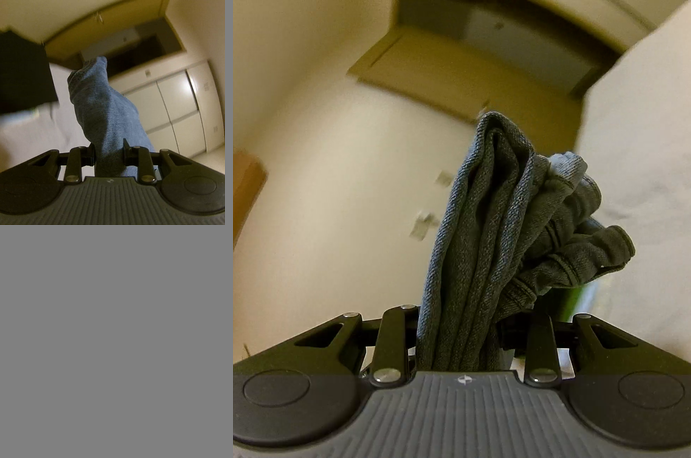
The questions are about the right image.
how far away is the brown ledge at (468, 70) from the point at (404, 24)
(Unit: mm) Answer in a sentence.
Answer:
Measured in 3D, the distance from the point at (404, 24) to the brown ledge at (468, 70) is 889 millimetres.
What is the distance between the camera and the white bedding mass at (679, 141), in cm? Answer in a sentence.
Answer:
The white bedding mass at (679, 141) sits 41.3 centimetres from the camera.
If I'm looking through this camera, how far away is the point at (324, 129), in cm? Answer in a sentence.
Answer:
The camera is separated from the point at (324, 129) by 158.8 centimetres.
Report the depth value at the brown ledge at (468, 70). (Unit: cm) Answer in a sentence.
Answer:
The brown ledge at (468, 70) has a depth from the camera of 169.4 centimetres.
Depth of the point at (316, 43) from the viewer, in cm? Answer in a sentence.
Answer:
Seen from the camera, the point at (316, 43) lies at a depth of 161.3 centimetres.
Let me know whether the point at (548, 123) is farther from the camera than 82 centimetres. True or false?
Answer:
true
